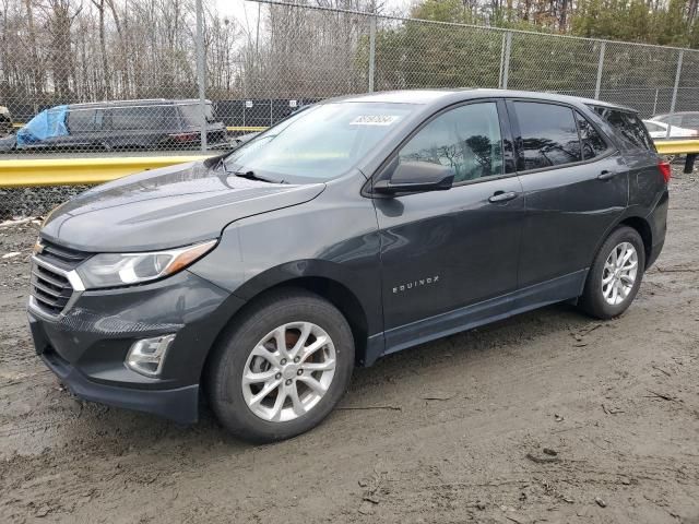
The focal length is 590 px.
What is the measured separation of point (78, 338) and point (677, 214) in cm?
887

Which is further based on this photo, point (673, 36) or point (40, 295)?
point (673, 36)

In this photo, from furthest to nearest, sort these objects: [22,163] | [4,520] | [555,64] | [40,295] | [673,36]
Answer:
[673,36] → [555,64] → [22,163] → [40,295] → [4,520]

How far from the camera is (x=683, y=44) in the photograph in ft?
92.0

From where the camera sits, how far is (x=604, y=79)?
12.3 meters

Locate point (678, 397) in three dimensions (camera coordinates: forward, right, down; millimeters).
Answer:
(3471, 1944, 803)

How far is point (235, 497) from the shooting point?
2.56 metres

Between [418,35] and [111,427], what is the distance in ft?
25.8

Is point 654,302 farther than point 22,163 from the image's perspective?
No

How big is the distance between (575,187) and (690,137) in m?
12.1

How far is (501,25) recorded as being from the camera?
964 inches

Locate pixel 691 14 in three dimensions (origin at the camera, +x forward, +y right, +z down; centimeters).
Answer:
(3097, 1803, -1303)

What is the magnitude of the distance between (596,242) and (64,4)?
6726 mm

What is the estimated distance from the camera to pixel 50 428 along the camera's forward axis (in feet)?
9.99

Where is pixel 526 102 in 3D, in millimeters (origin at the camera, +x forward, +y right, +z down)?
(4027, 1216, -1096)

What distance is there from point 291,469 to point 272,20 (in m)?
6.46

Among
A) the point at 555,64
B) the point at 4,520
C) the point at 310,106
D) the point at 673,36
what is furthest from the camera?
the point at 673,36

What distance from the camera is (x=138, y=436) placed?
3.01 metres

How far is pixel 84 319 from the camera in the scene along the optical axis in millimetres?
2543

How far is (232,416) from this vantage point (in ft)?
9.09

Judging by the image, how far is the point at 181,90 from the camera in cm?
732

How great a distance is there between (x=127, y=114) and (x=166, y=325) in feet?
18.7
